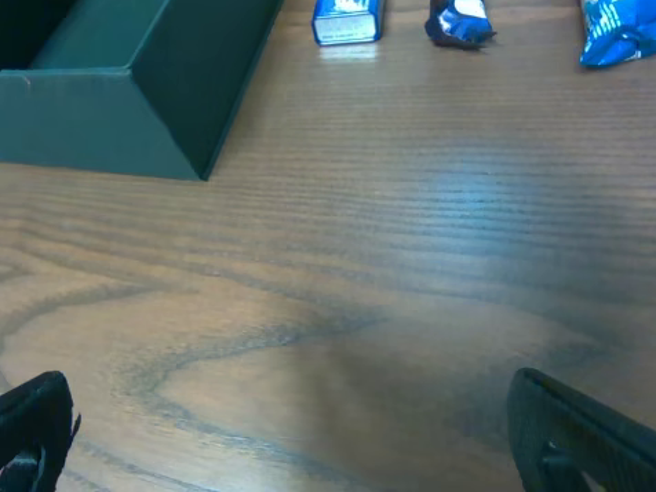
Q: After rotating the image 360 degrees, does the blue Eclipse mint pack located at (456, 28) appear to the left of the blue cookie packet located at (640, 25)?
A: Yes.
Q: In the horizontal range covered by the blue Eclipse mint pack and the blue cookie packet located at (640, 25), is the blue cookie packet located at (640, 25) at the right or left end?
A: Right.
